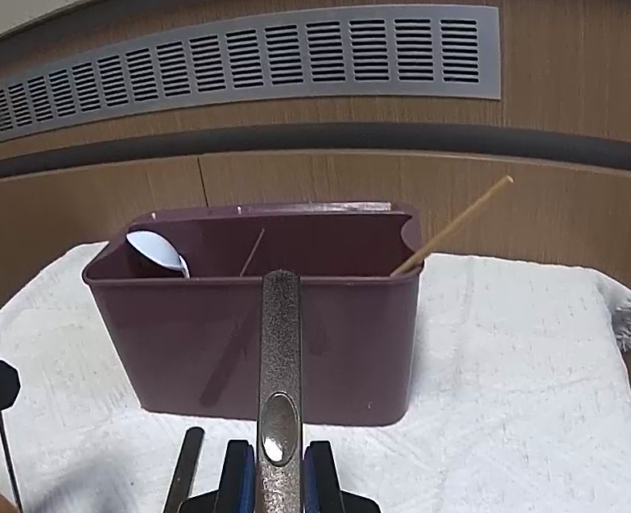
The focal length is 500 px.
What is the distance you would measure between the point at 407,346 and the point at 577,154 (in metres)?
0.27

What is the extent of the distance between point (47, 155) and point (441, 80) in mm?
463

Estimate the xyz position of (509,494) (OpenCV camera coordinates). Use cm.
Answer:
(10.7, 12.3, 23.0)

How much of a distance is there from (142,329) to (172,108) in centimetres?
28.0

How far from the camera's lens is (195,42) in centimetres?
42.7

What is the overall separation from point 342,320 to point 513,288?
21.7 cm

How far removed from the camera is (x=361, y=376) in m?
0.27

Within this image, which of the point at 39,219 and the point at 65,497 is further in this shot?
the point at 39,219

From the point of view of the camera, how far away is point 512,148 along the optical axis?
1.348 feet

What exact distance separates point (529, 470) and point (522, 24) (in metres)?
0.33

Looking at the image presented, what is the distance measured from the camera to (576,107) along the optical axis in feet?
1.20

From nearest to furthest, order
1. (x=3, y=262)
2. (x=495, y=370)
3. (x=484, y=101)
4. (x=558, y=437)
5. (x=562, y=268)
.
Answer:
(x=558, y=437) → (x=495, y=370) → (x=484, y=101) → (x=562, y=268) → (x=3, y=262)

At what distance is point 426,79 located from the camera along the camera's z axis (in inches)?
15.53

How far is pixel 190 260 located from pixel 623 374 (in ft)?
1.03

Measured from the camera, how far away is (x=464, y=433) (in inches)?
10.63

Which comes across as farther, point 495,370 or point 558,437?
point 495,370

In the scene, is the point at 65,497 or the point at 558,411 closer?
the point at 65,497

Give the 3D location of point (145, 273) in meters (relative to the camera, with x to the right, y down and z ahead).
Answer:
(-0.108, 0.009, 0.302)

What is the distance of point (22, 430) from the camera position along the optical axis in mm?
293

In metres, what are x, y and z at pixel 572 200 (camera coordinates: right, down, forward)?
(0.231, -0.057, 0.403)

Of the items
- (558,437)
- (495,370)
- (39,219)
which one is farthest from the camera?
(39,219)

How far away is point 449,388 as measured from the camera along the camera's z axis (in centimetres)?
30.5

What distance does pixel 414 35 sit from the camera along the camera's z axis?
0.38 metres
